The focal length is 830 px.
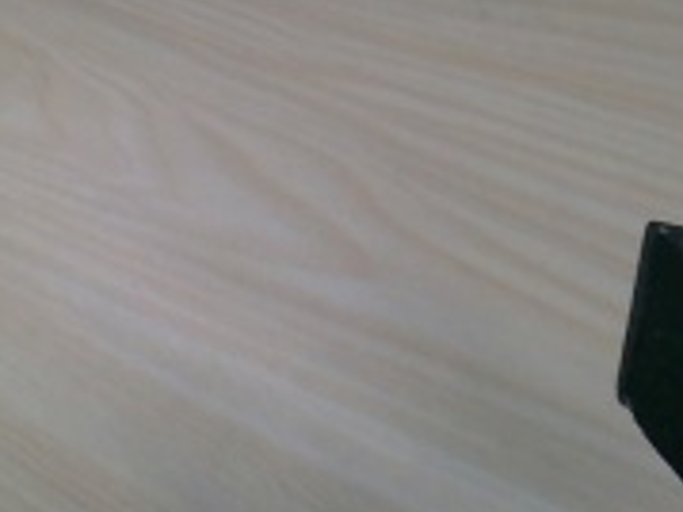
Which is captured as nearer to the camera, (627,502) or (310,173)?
(627,502)

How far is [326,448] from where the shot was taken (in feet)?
0.590

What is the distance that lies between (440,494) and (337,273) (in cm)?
5.7

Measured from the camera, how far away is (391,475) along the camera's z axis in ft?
0.582

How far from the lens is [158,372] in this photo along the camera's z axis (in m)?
0.188

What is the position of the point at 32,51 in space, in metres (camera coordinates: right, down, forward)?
(-0.099, -0.065, 0.250)

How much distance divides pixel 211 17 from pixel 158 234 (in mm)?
89

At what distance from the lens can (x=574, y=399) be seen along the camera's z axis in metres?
0.190

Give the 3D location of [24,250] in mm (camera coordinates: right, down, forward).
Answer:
(-82, -1, 206)

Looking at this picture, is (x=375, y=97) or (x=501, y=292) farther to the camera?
(x=375, y=97)

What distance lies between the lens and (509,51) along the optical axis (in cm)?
25.5

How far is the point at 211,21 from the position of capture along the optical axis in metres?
0.260

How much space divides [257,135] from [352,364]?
0.075 meters

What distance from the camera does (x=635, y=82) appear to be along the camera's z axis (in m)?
0.249

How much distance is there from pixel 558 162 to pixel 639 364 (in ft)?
0.445

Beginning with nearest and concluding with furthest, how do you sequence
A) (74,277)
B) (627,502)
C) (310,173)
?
1. (627,502)
2. (74,277)
3. (310,173)

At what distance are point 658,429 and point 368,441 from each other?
0.090m

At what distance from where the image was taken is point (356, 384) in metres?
0.189

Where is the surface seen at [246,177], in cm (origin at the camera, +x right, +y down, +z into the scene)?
(-2.6, -2.1, 22.3)

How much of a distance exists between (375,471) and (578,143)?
109 mm

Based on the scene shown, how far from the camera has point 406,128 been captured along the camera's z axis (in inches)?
9.27

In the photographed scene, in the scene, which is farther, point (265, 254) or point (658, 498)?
point (265, 254)

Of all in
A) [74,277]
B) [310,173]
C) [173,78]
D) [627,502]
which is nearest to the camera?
[627,502]
